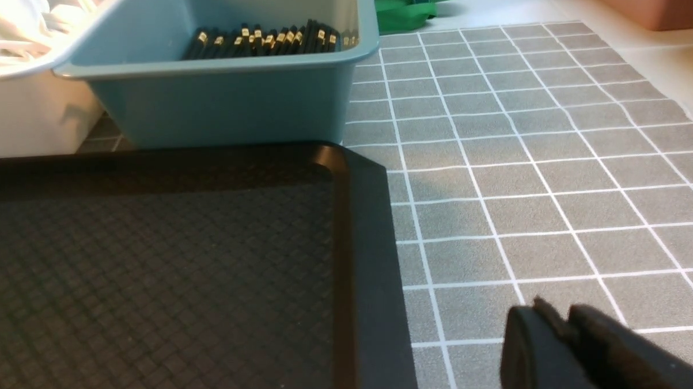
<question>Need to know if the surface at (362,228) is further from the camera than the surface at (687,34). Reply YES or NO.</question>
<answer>NO.</answer>
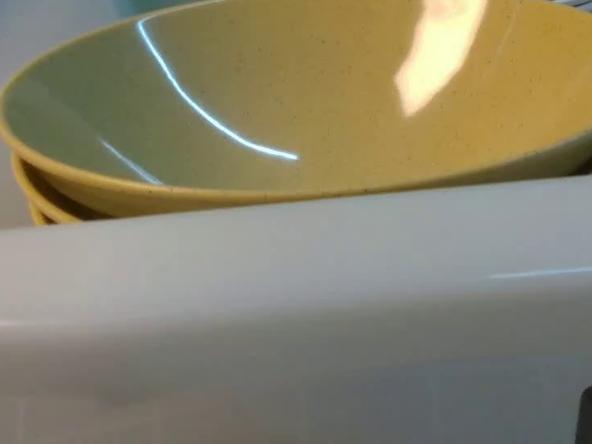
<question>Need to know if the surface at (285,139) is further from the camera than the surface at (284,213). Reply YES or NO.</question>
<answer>YES.</answer>
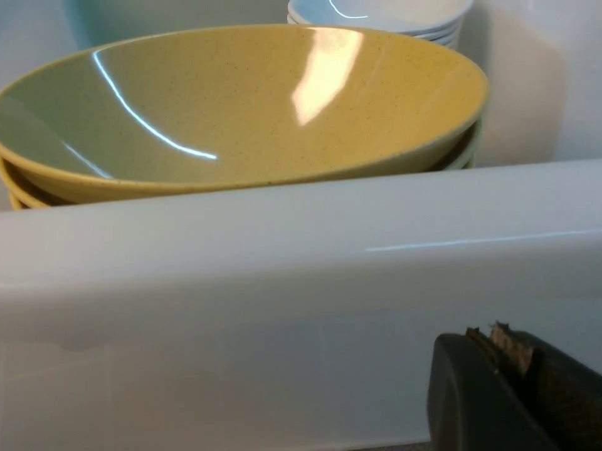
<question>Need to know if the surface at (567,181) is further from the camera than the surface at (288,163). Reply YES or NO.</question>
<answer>NO.</answer>
